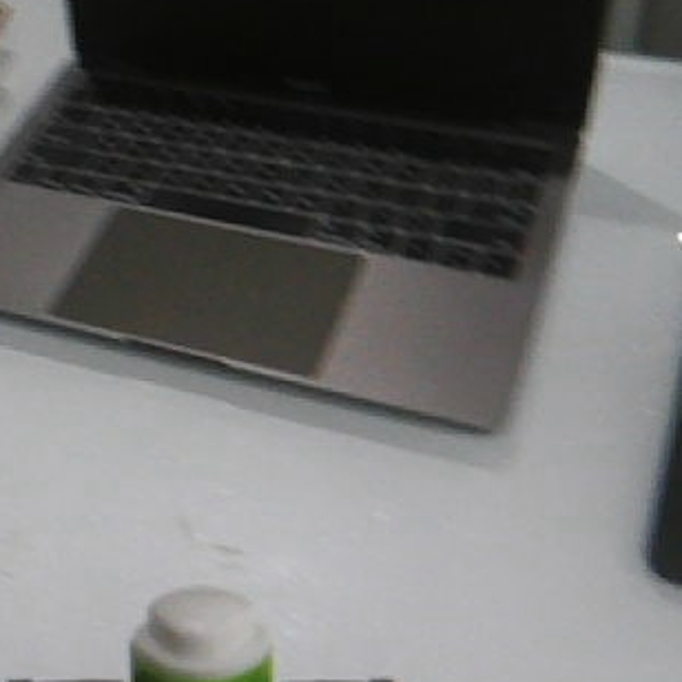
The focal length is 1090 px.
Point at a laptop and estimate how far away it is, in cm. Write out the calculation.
Position in the image: (295, 176)
Opposite edges: (57, 81), (563, 203)
Apparent size = sqrt((563 - 57)^2 + (203 - 81)^2) = 520 px
Real size: about 30.0 cm
Distance from the camera = focal length * real size / apparent size = 1090 * 30.0 / 520 = 62.9 cm
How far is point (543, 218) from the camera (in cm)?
54.1
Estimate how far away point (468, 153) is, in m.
0.577
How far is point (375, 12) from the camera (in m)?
0.577
